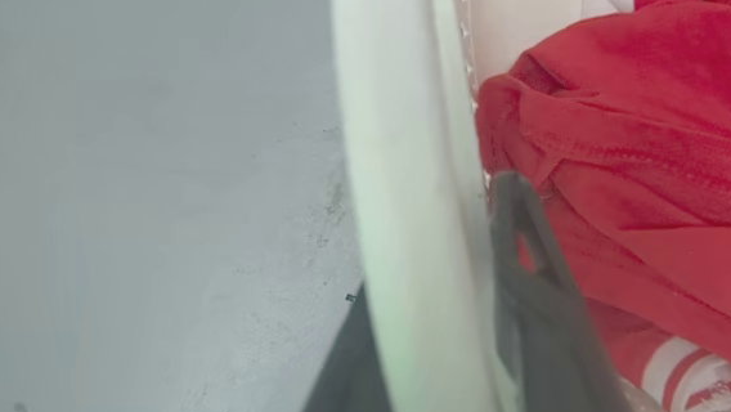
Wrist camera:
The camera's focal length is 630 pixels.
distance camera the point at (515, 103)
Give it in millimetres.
246 mm.

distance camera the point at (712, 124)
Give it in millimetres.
204 mm.

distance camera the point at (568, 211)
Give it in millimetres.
241 mm.

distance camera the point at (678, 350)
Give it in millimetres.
234 mm.

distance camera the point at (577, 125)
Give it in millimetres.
228 mm.

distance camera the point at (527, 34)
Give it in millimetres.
275 mm.

